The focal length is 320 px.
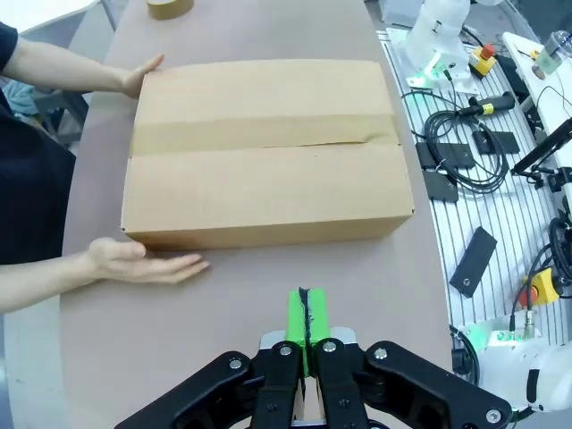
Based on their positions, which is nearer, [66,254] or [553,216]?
[66,254]

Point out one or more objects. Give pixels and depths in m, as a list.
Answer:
- box [264, 152]: 0.384 m

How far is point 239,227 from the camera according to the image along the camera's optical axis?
1.170 ft

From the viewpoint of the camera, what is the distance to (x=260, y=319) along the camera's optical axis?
422 millimetres

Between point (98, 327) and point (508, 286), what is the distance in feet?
2.63

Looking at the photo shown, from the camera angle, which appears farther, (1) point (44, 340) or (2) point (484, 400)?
(1) point (44, 340)

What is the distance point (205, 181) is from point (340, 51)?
0.42 metres

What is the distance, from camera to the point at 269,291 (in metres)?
0.43

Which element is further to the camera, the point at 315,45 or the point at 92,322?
the point at 315,45

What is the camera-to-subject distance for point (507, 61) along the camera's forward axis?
1.04 m

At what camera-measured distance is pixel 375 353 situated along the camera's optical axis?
9.9 cm

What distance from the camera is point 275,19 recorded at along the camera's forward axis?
24.00 inches

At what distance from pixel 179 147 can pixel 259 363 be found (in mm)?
333

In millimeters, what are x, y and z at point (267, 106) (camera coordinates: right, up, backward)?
(-22, 146, -408)

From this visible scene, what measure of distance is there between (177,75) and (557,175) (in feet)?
2.96

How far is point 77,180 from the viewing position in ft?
1.55

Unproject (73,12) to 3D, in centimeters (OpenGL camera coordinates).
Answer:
(-62.0, 60.5, -66.4)

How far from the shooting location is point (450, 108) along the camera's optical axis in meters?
0.73
